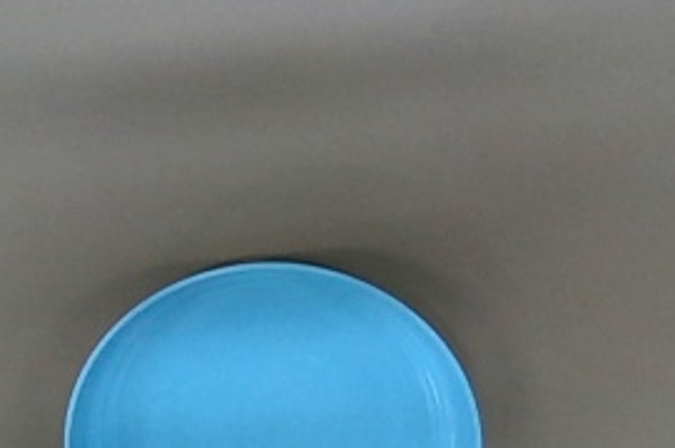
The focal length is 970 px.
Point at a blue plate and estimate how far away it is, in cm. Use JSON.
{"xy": [272, 424], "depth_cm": 47.3}
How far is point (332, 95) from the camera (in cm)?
43.7
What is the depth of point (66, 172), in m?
0.447
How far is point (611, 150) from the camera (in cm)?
44.4
